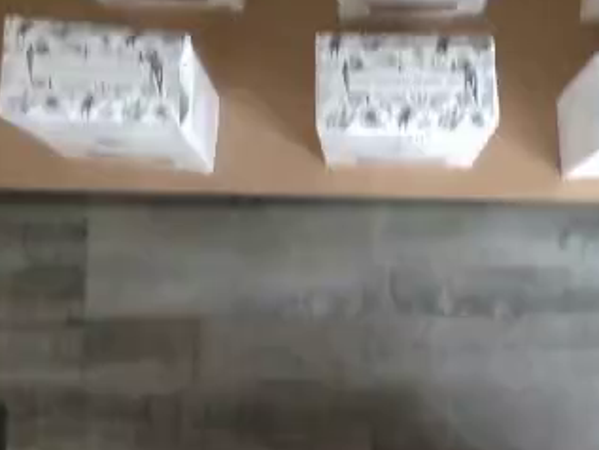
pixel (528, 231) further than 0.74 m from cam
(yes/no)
Yes.
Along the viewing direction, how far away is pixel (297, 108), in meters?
About 0.946 m.
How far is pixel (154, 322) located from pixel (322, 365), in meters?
The distance is about 0.150 m.
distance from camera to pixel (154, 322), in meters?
It's 1.005 m away.
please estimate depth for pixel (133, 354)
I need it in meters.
1.003 m.
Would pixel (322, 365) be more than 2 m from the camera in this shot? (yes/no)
No.
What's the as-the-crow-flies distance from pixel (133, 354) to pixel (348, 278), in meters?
About 0.196 m.
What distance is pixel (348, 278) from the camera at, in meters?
Approximately 0.998 m.
